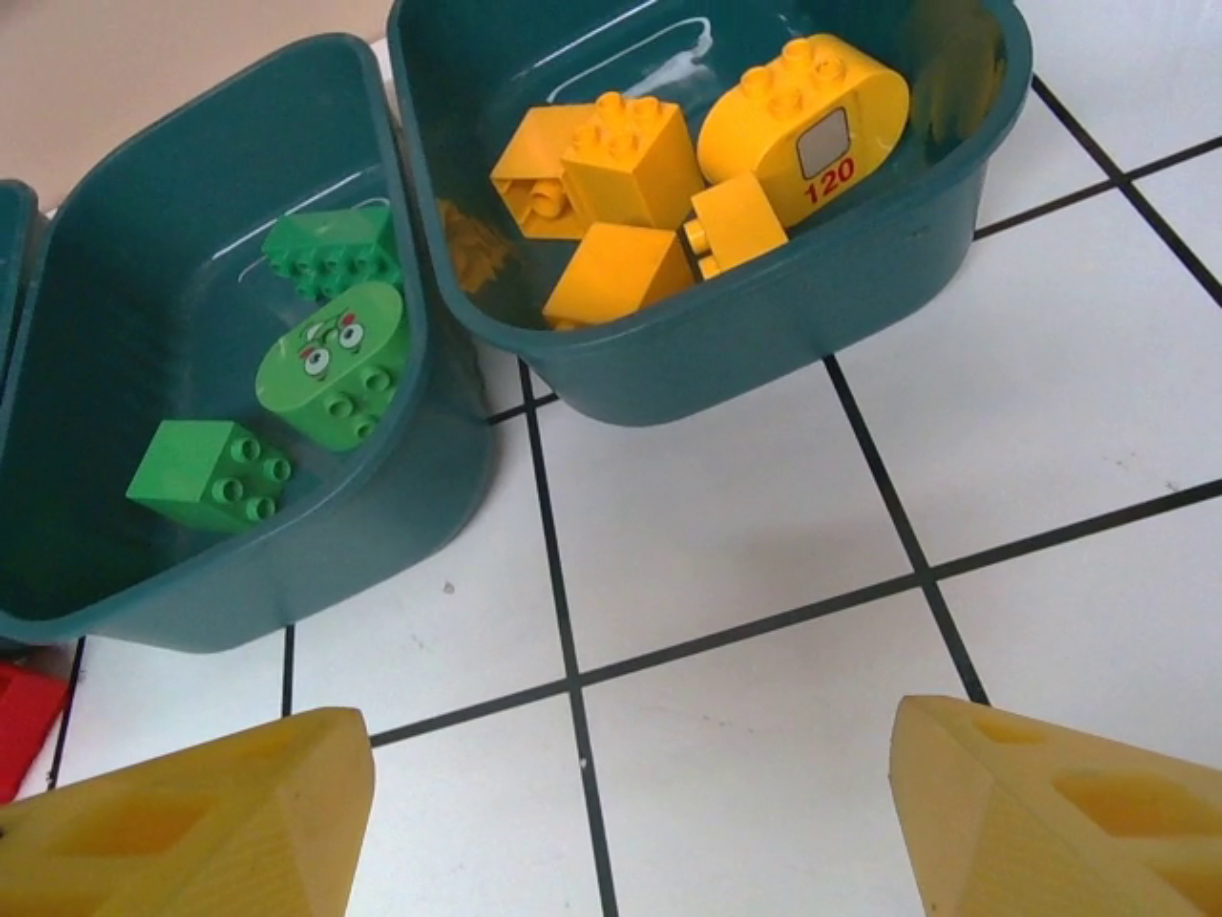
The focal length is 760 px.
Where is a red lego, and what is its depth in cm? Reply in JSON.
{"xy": [31, 698], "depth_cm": 26.7}
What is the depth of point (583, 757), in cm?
20.4
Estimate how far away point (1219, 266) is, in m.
0.206
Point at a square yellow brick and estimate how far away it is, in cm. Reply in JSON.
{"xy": [631, 161], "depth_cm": 24.6}
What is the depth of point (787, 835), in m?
0.179
